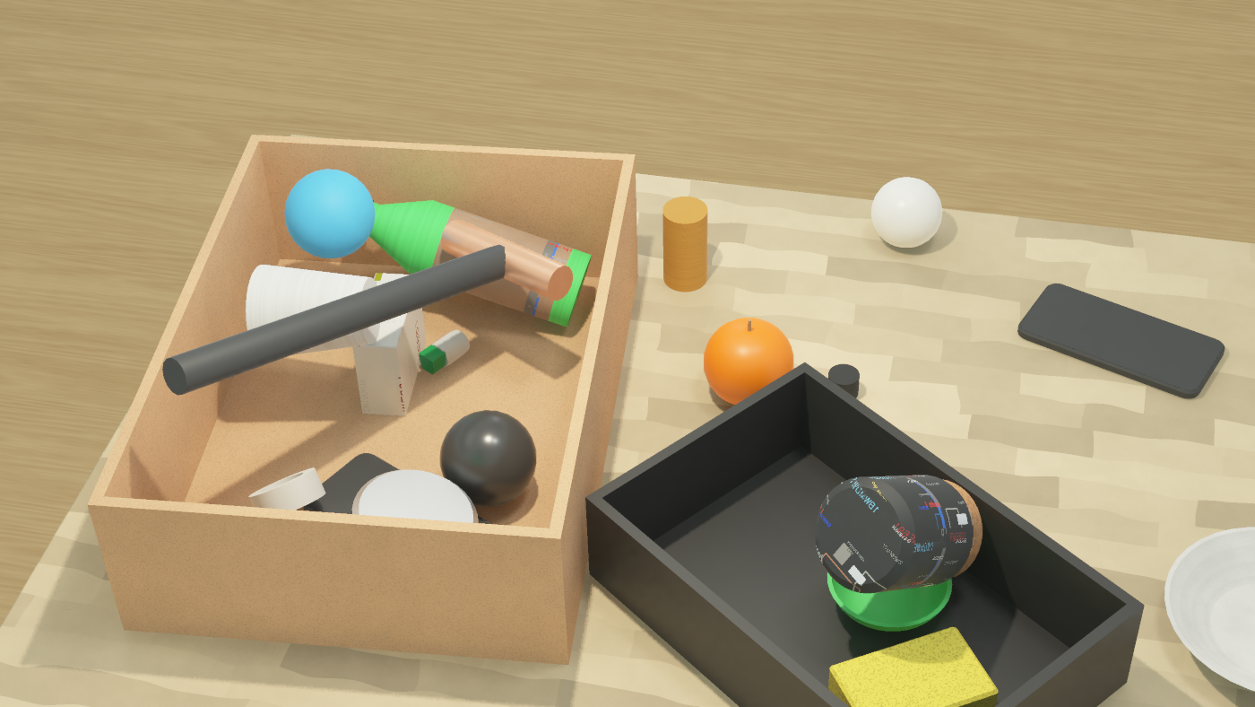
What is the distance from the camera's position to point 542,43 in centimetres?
318.5

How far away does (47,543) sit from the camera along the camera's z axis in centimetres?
238.6

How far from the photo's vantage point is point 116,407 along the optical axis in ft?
8.408

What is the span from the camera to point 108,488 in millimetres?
1256

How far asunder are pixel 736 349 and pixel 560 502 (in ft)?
0.823

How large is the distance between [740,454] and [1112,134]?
175.4 centimetres

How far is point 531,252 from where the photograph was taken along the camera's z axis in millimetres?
1436

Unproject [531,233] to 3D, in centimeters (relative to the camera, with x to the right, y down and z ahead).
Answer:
(-7.6, -9.4, 156.1)

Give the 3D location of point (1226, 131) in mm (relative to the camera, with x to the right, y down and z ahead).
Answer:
(897, -332, 2964)

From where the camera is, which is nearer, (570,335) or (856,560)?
(856,560)

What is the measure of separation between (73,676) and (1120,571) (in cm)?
70.1

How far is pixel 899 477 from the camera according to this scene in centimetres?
125.7

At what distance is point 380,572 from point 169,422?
8.46 inches

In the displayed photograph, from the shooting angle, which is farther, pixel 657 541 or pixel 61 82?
pixel 61 82

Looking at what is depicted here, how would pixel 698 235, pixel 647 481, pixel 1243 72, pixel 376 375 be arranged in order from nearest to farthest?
pixel 647 481 → pixel 376 375 → pixel 698 235 → pixel 1243 72

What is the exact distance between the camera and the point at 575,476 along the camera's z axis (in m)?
1.264

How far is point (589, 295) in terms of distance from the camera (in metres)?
1.566

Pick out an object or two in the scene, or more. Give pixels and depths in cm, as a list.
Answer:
- plug (444,351): 149.4 cm
